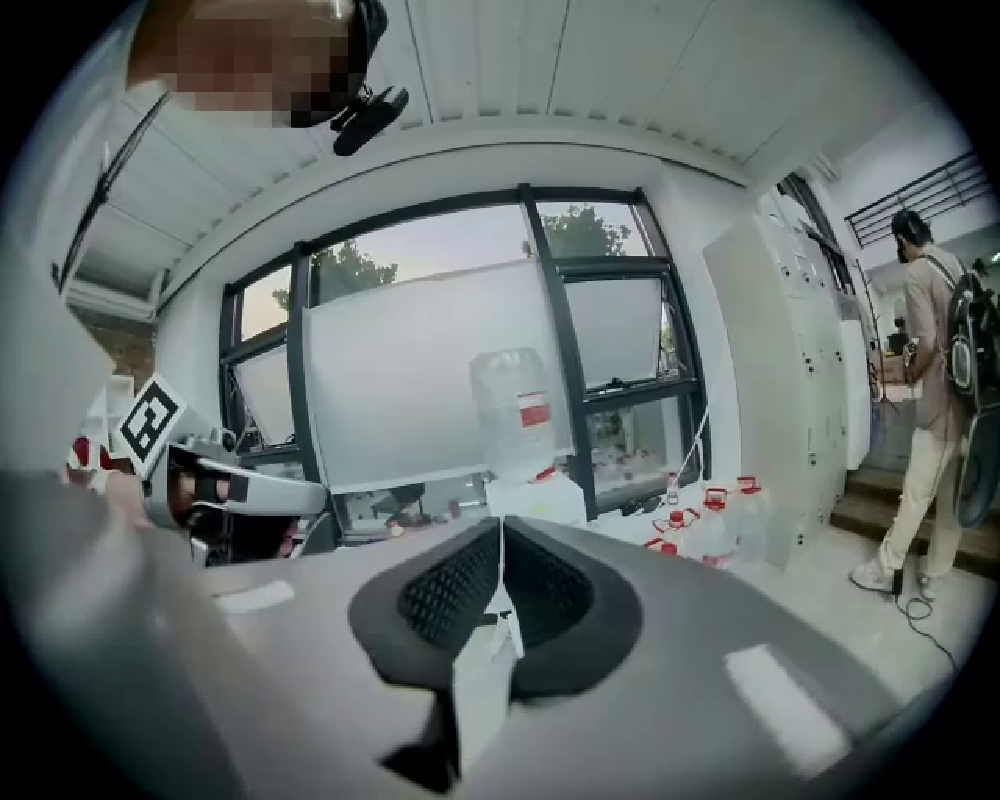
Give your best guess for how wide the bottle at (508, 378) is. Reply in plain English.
Around 22.6 cm, I'd say.
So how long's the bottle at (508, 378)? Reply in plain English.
42.1 cm.
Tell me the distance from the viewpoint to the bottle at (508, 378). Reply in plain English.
Approximately 72.1 cm.
